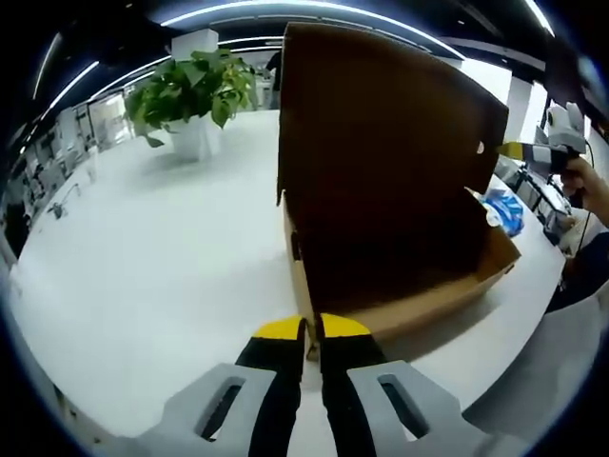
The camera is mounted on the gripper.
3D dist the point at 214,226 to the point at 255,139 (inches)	15
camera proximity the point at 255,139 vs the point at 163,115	point at 163,115
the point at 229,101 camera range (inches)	15
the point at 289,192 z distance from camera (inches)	8
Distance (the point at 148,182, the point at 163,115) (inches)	7
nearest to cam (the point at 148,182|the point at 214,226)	point at 214,226
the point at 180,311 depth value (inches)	7
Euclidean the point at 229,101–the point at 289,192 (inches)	14
